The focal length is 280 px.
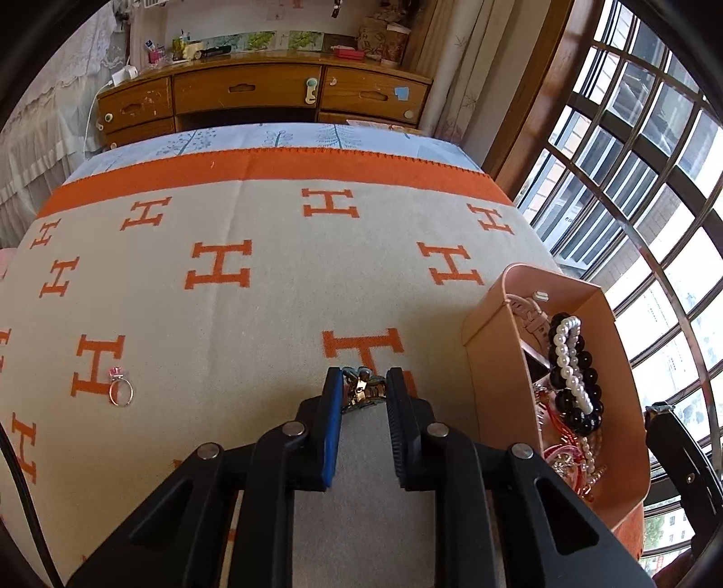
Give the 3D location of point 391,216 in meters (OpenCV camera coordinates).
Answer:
(0.028, -0.079, 0.233)

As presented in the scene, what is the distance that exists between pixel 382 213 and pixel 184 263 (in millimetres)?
166

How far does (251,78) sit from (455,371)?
930mm

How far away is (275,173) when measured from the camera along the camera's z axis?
245 millimetres

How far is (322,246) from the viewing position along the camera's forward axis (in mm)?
197

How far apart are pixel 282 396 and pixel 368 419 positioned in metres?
0.046

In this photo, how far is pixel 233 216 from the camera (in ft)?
0.654

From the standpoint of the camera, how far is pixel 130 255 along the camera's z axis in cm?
15.9

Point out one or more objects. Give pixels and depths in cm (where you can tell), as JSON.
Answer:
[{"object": "brooch", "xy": [362, 389], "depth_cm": 12.9}, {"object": "blanket", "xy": [271, 317], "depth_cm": 15.6}, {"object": "ring", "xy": [121, 390]}]

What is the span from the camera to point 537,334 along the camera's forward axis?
0.179 m

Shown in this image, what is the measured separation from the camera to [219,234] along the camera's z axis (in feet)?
0.611

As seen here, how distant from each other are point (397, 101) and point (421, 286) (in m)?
0.831

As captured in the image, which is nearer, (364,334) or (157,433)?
(157,433)

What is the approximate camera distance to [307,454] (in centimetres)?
7.2

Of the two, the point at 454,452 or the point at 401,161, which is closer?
the point at 454,452

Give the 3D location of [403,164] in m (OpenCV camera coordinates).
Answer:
(0.053, -0.172, 0.302)

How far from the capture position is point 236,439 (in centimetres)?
11.4

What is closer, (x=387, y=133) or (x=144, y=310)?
(x=144, y=310)
